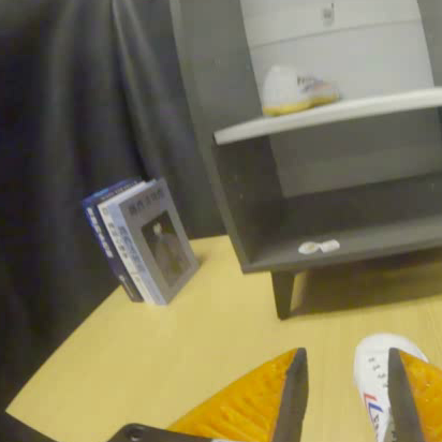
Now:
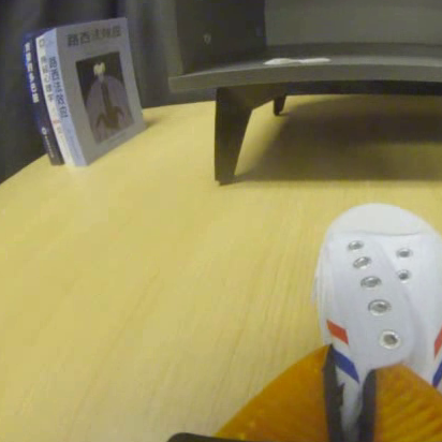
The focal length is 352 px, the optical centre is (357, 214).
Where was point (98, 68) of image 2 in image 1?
[156, 228]
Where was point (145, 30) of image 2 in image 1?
[173, 174]
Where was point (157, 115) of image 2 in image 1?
[202, 250]
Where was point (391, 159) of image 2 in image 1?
[389, 286]
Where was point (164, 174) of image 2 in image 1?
[237, 311]
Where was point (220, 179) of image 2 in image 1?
[281, 316]
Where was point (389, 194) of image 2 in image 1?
[391, 316]
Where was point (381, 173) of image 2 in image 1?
[384, 299]
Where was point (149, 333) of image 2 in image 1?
hidden
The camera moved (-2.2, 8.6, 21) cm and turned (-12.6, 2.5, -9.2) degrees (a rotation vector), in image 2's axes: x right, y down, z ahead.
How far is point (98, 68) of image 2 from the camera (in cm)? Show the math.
Match in image 1: (156, 228)
Lens distortion: too large to triangulate
Depth ≈ 38.4 cm
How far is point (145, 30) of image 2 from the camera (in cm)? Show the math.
Match in image 1: (173, 174)
Lens distortion: too large to triangulate
Depth ≈ 58.7 cm
